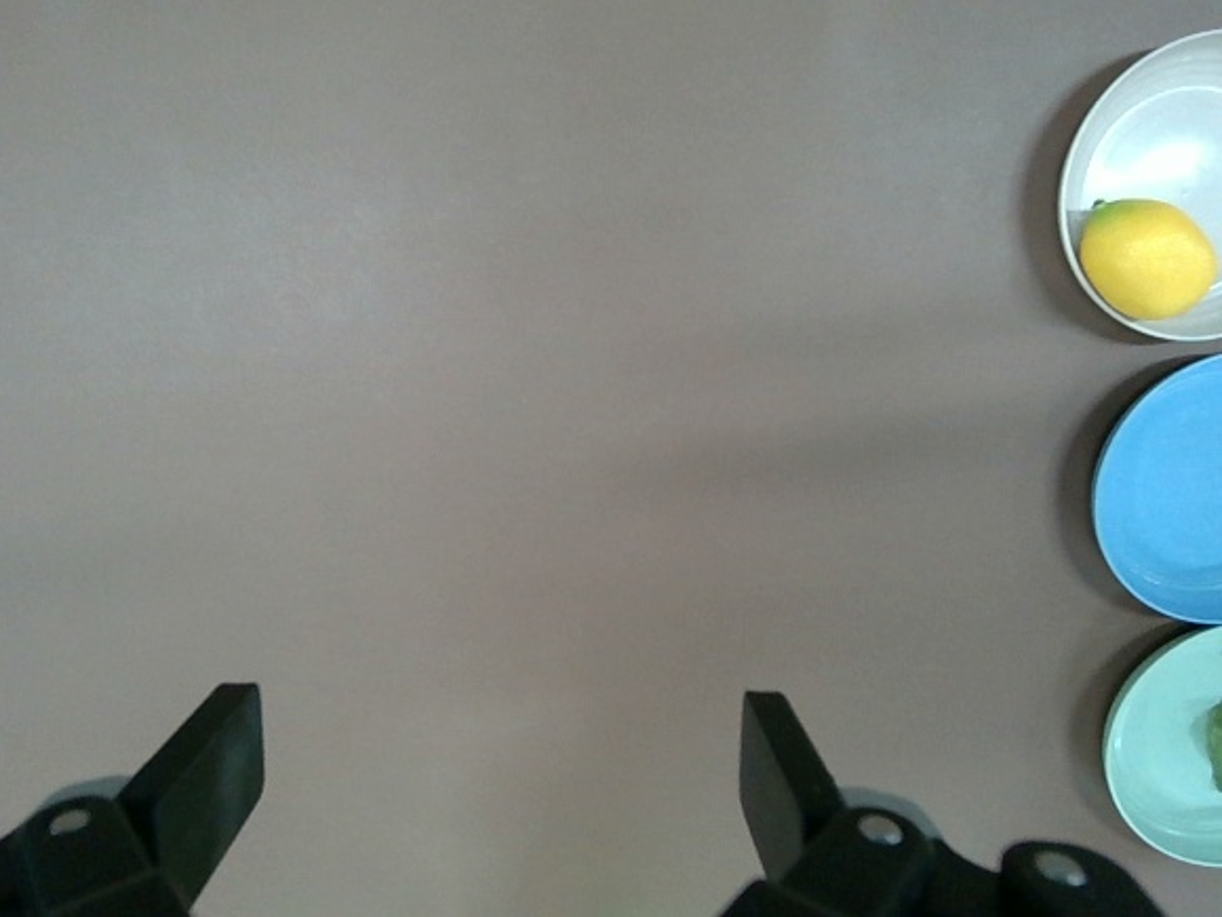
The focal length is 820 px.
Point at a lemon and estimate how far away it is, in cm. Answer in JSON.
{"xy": [1145, 258], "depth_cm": 53.0}
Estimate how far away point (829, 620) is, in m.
0.60
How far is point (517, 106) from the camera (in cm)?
54.3
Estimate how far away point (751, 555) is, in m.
0.59
